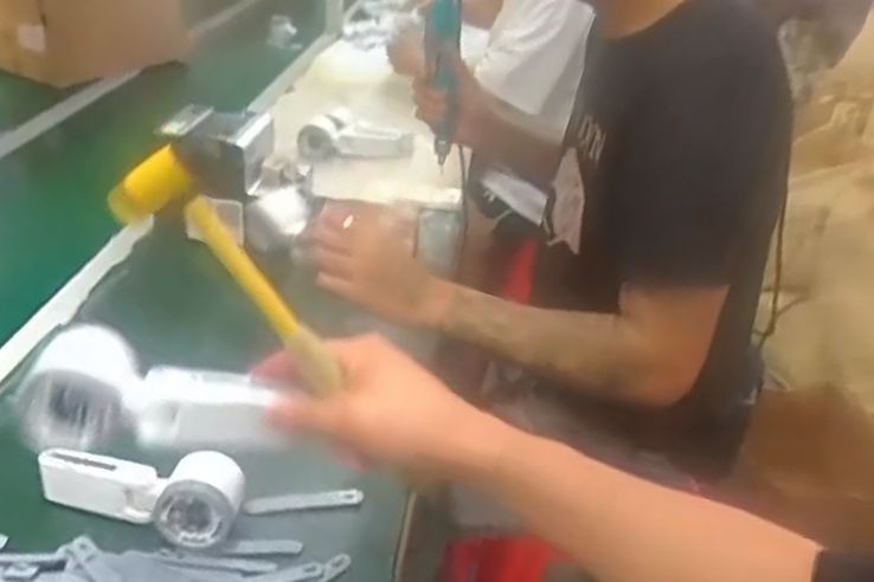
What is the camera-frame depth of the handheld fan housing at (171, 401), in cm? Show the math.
Opposite edges: (16, 392), (276, 392)
True size across the view: about 15.6 cm
Apparent size = 276 - 16 = 260 px
Focal length: about 780 px
Distance from the camera = focal length * true size / apparent size = 780 * 15.6 / 260 = 46.8 cm
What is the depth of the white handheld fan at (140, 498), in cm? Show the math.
Opposite edges: (44, 496), (243, 497)
True size across the view: about 15.7 cm
Apparent size = sqrt((243 - 44)^2 + (497 - 496)^2) = 199 px
Distance from the camera = focal length * true size / apparent size = 780 * 15.7 / 199 = 61.5 cm
